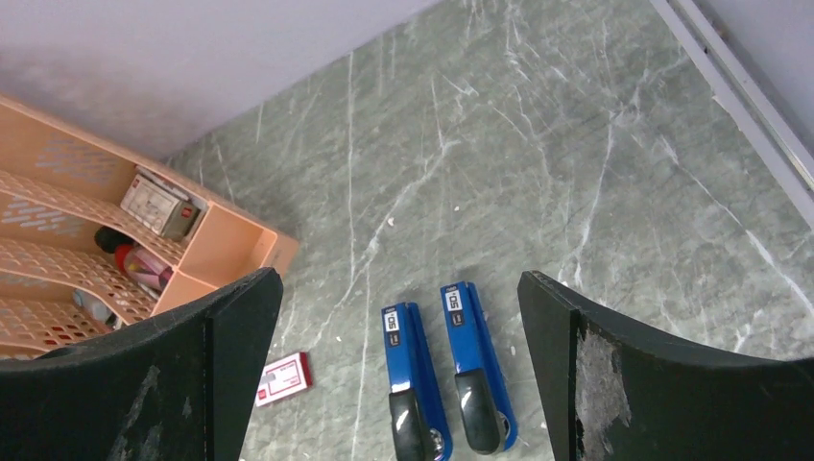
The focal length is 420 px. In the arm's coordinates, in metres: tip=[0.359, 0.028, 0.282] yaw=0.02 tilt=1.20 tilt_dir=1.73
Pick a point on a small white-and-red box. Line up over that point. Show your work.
Small white-and-red box: at (286, 374)
Going straight down, the gripper lands at: (513, 330)
Error right in the image: about -0.248 m
Error up in the image: about -0.041 m
Image right, in the arm's axes = (cos(yaw), sin(yaw)) = (cos(0.02), sin(0.02)) = (1.000, 0.020)
Image up, in the arm's axes = (-sin(yaw), cos(yaw)) = (-0.020, 1.000)
Move = error right * image right + error up * image up = -0.248 * (1.000, 0.020) + (-0.041) * (-0.020, 1.000) = (-0.247, -0.046) m
New position = tip + move = (0.359, 0.028) + (-0.247, -0.046) = (0.112, -0.018) m
Distance to move = sqrt((-0.247)^2 + (-0.046)^2) = 0.251 m
Lined up already (within 0.02 m)? 0.251 >= 0.02, so no
